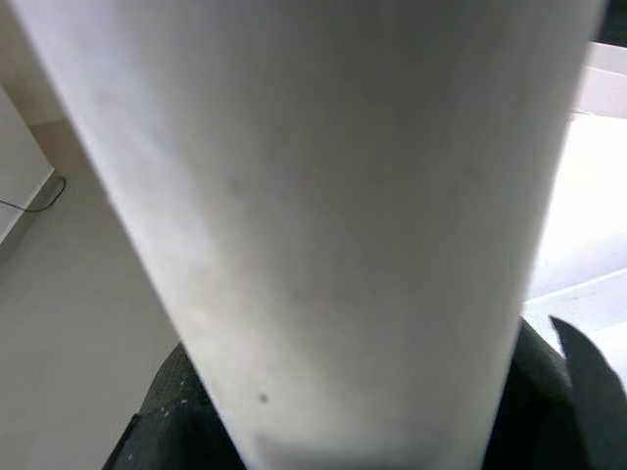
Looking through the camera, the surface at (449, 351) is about 0.057 meters away.
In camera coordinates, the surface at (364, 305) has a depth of 0.051 meters.
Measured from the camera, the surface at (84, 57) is 0.059 meters away.
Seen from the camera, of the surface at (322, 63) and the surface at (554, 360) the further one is the surface at (554, 360).
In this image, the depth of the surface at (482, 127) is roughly 0.047 meters.
